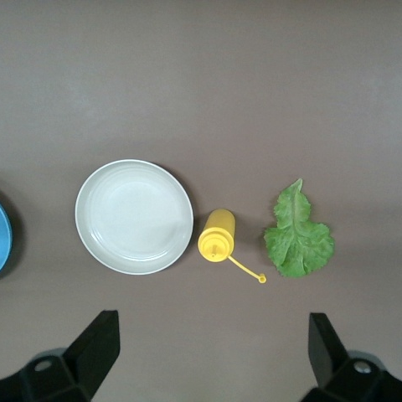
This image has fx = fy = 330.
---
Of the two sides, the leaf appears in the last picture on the right.
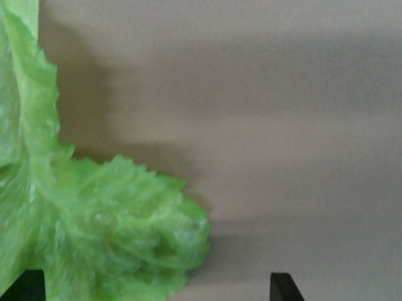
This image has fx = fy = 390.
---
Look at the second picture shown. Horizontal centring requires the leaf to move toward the right.
